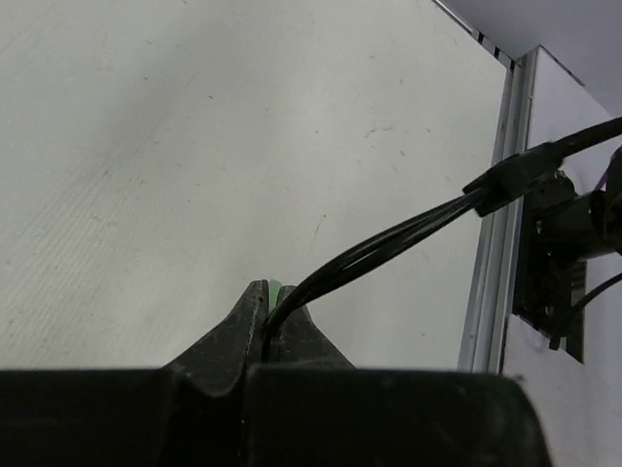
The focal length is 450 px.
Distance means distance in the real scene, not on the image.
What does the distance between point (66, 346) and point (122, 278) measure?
0.047 m

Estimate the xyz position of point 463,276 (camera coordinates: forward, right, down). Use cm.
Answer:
(40.4, 13.4, 3.8)

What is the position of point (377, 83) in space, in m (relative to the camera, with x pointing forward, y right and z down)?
(0.429, 0.062, -0.140)

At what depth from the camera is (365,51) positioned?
43.5 centimetres

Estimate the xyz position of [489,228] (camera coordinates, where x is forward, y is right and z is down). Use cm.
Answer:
(45.0, 17.5, -0.4)

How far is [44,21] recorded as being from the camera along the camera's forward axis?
0.923 feet

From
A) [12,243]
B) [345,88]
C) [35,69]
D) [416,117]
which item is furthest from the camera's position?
[416,117]

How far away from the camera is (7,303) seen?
222 millimetres

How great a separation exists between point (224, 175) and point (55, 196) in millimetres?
107

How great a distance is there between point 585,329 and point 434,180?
0.236m

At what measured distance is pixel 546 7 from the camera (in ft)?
1.868

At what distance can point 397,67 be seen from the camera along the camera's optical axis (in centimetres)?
45.2

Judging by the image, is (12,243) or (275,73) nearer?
(12,243)

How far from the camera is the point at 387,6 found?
1.562ft

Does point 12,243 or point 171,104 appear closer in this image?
point 12,243

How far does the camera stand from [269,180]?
1.084ft

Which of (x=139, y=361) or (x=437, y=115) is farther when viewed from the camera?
(x=437, y=115)

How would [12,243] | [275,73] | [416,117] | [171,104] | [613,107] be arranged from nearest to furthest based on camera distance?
[12,243] → [171,104] → [275,73] → [416,117] → [613,107]

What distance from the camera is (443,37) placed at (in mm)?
512

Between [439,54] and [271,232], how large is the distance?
1.021 ft

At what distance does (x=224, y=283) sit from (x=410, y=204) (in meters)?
0.189

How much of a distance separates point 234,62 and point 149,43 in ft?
0.211

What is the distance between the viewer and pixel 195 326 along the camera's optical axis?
26.8 centimetres
